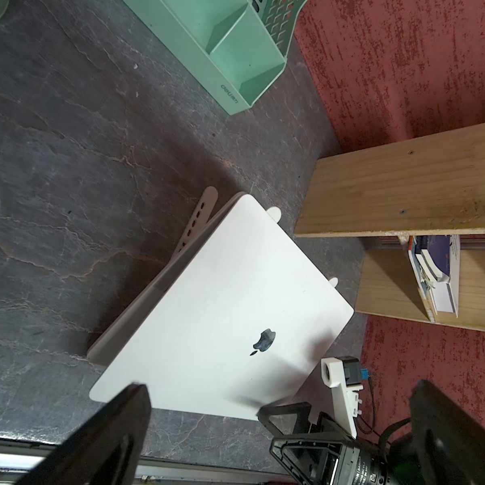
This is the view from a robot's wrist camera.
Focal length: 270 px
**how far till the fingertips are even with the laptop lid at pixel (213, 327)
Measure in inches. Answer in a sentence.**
The axial distance from the jaws to the laptop lid at pixel (213, 327) is 6.1 inches.

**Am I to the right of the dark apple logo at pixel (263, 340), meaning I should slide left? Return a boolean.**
True

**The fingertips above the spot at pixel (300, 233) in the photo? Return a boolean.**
False.

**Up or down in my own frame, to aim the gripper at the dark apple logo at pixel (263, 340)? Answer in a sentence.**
For pointing at the dark apple logo at pixel (263, 340), the required vertical shift in the tool frame is down.

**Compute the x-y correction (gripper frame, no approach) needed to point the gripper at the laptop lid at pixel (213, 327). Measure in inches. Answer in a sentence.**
The alignment correction needed for the laptop lid at pixel (213, 327) in the end effector's frame is 2.7 inches to the left and 4.7 inches down.

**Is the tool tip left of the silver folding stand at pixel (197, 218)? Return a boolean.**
False

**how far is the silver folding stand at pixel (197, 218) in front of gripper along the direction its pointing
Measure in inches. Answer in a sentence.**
Measured along the approach axis, the fingertips are short of the silver folding stand at pixel (197, 218) by 11.0 inches.

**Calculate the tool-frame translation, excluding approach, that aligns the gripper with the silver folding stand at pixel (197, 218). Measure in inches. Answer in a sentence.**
The alignment correction needed for the silver folding stand at pixel (197, 218) in the gripper's frame is 4.3 inches to the left and 2.1 inches down.

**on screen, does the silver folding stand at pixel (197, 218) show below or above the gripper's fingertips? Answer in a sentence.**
In the image, the silver folding stand at pixel (197, 218) is above the gripper's fingertips.

